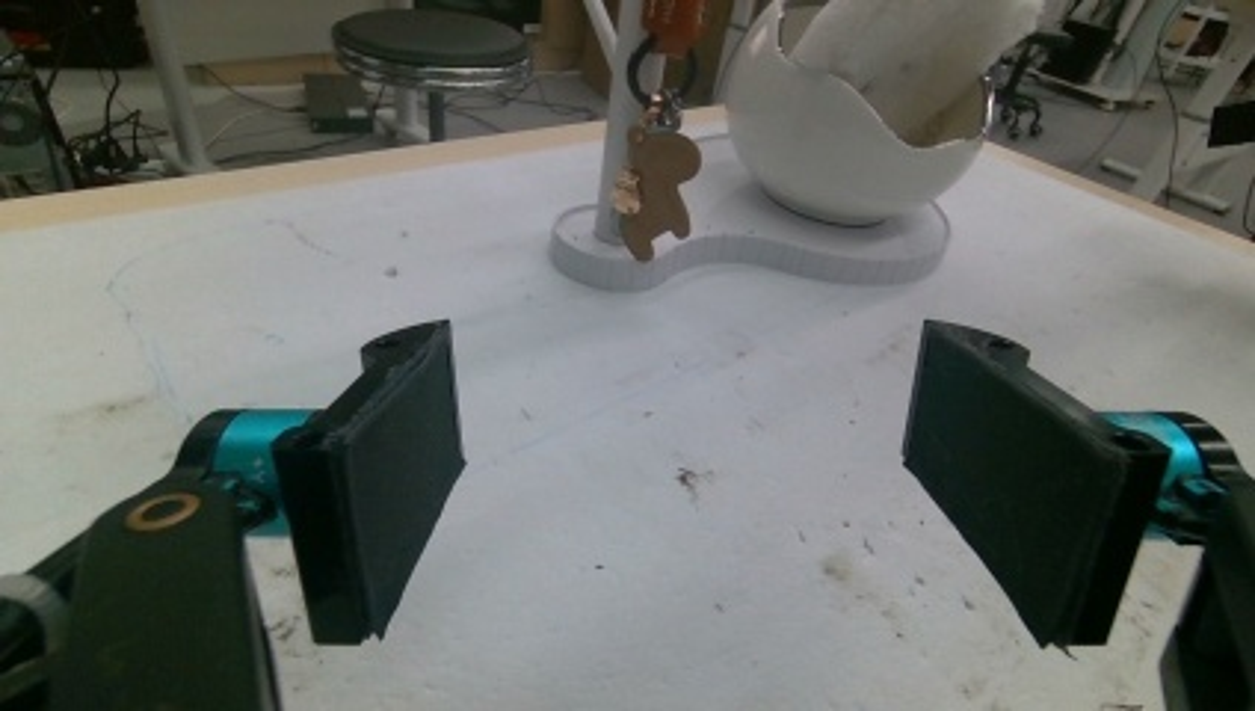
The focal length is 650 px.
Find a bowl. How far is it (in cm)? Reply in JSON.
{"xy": [859, 131], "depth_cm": 29.2}
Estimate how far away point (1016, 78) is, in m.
3.149
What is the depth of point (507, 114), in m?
2.209
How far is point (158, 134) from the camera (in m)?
1.621
